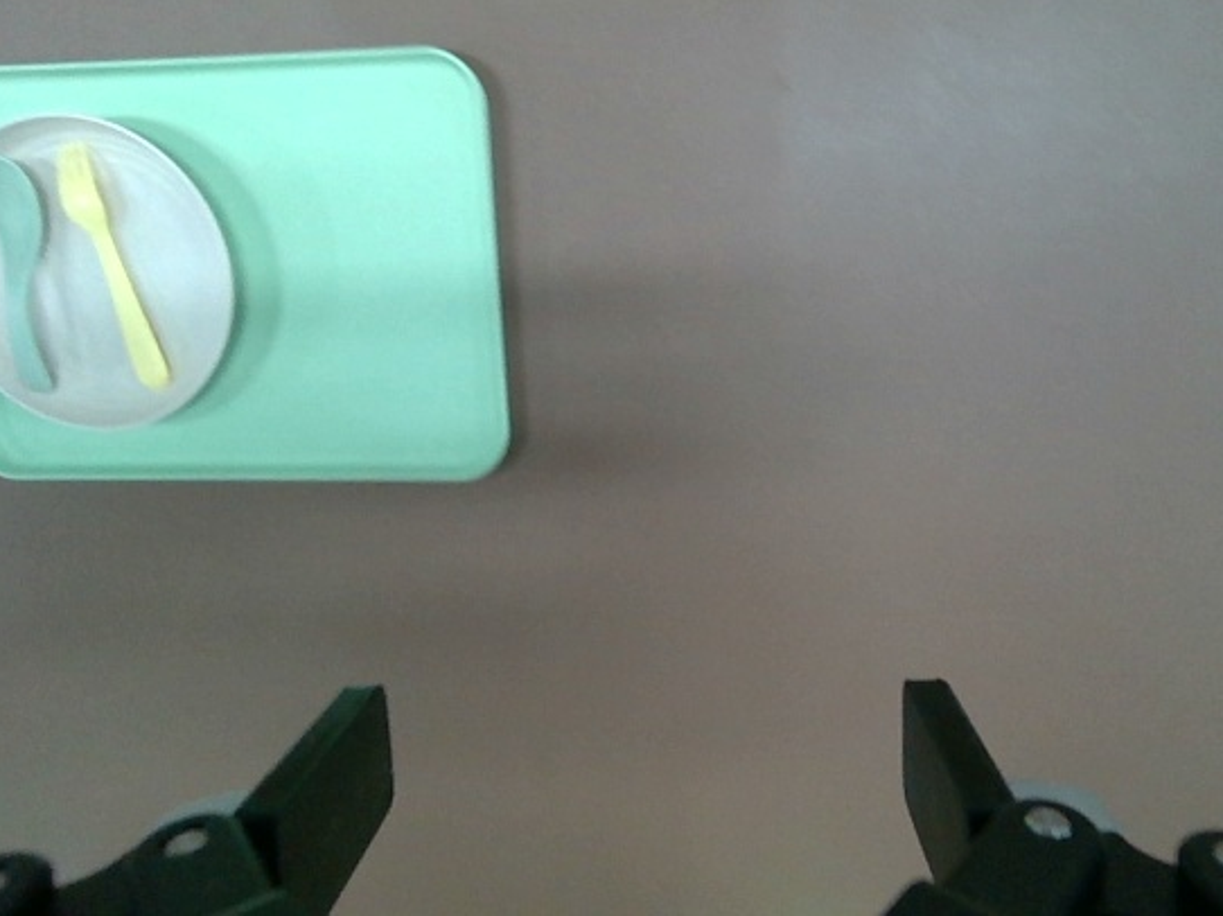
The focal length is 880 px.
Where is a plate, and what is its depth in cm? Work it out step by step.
Pixel: (192, 265)
Edge pixels: (106, 122), (106, 427)
Size in the image = 427 − 122 = 305 px
Physical size ≈ 19.8 cm
Depth = focal length × physical size ÷ size in the image = 880 × 19.8 ÷ 305 = 57.1 cm
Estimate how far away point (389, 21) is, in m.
0.517
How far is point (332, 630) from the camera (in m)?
0.606
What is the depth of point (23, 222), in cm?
55.4
